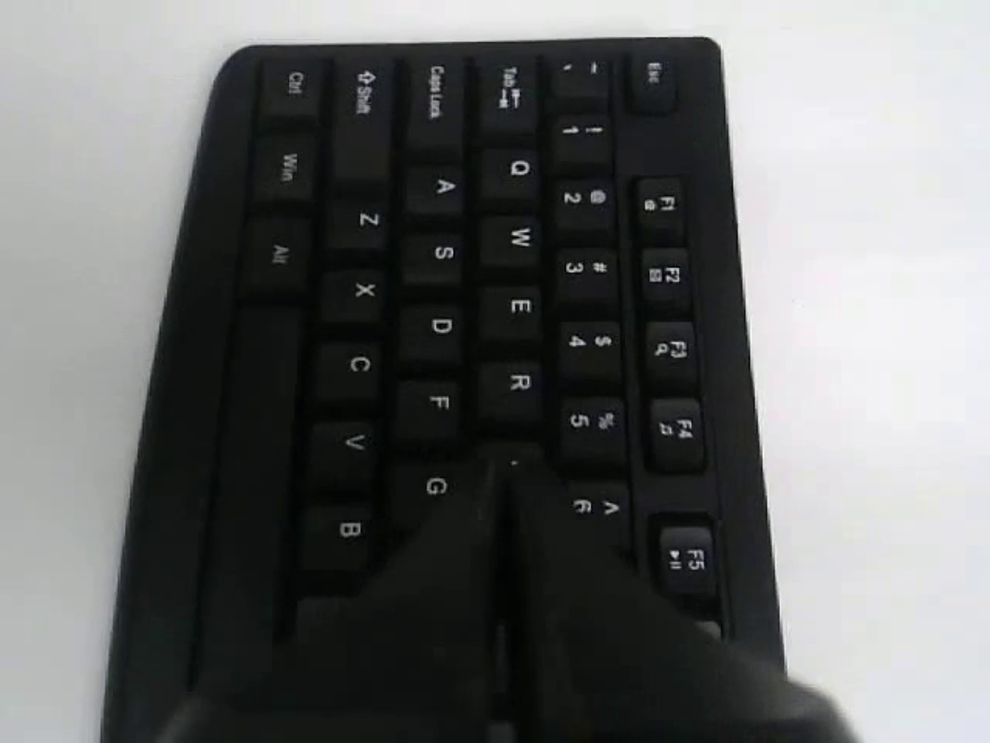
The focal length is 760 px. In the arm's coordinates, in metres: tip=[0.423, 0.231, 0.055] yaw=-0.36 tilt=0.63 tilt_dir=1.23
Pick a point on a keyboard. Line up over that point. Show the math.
Keyboard: pixel (455, 254)
Going straight down, the gripper lands at: (497, 554)
Gap right in the picture: about -0.012 m
Gap up in the picture: about 0.070 m
Picture right, in the arm's axes = (cos(yaw), sin(yaw)) = (cos(-0.36), sin(-0.36)) = (0.936, -0.352)
Picture up, in the arm's axes = (-sin(yaw), cos(yaw)) = (0.352, 0.936)
Move = gap right * picture right + gap up * picture up = -0.012 * (0.936, -0.352) + 0.070 * (0.352, 0.936) = (0.013, 0.070) m
Target = tip + move = (0.423, 0.231) + (0.013, 0.070) = (0.436, 0.301) m
Distance to move = sqrt(0.013^2 + 0.070^2) = 0.071 m
Lined up before the move (within 0.02 m)? 0.071 >= 0.02, so no
